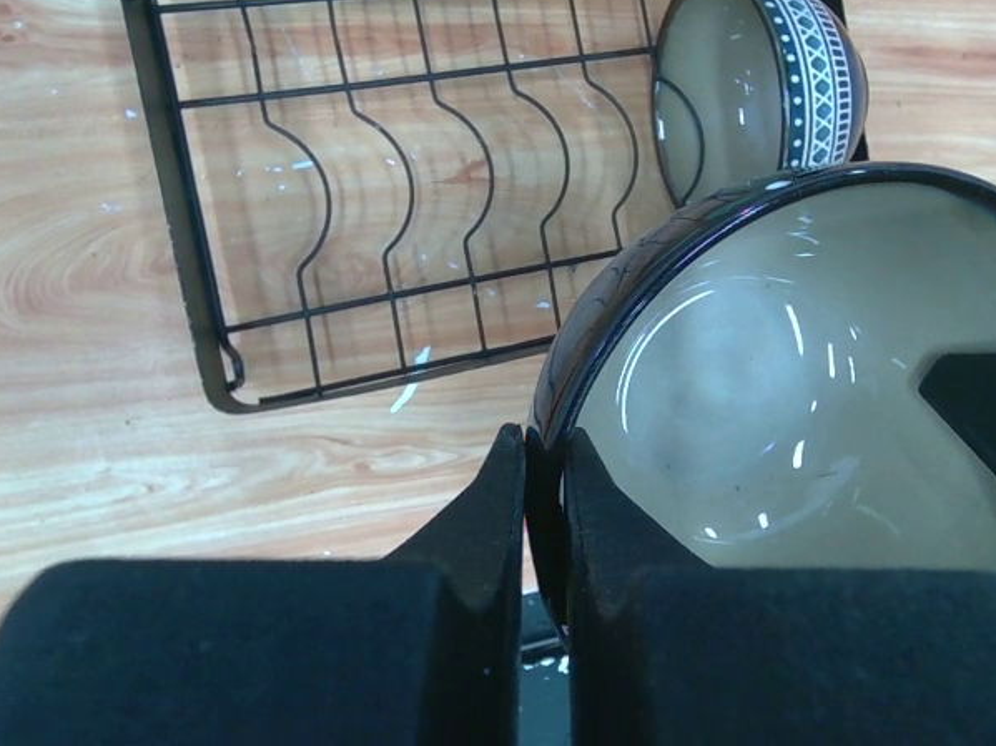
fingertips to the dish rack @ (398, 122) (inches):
8.9
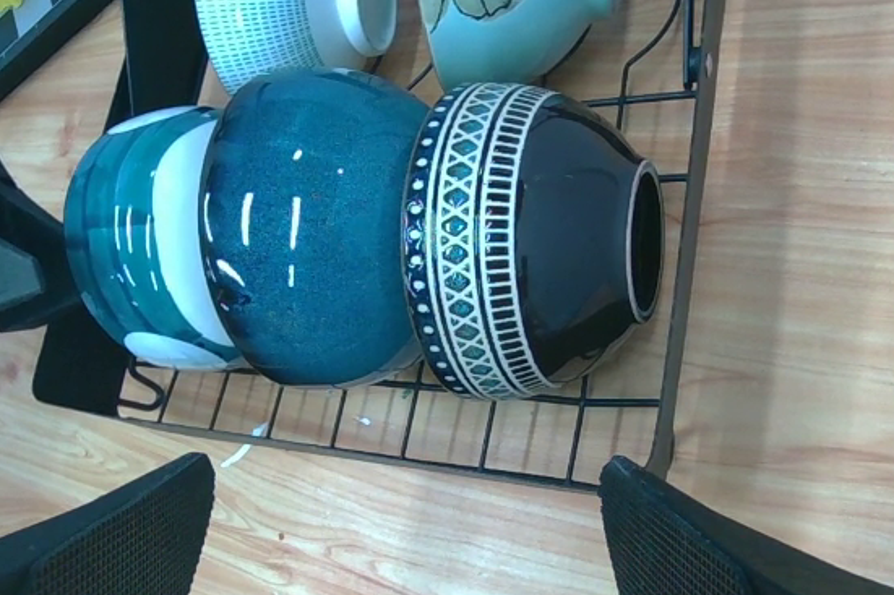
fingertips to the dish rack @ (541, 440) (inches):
6.1
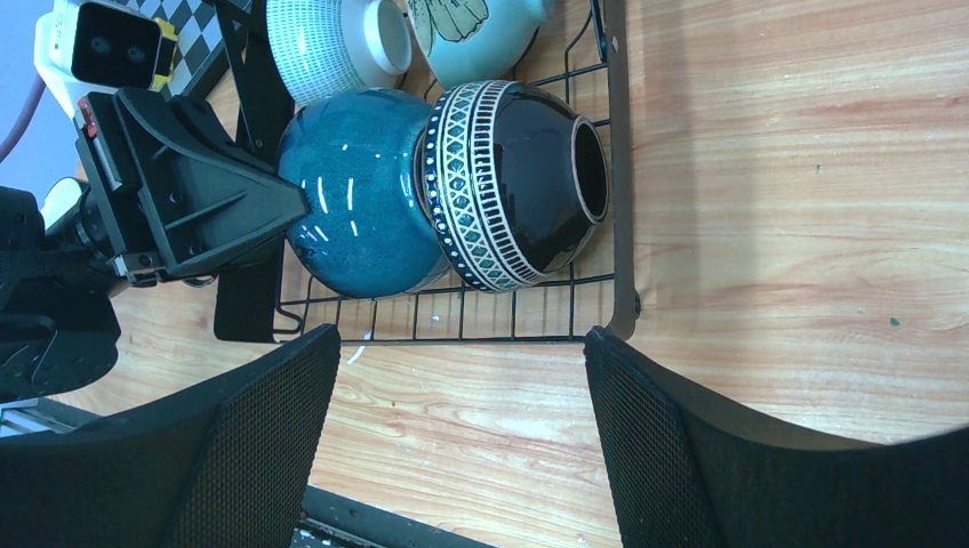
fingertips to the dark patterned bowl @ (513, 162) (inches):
3.7
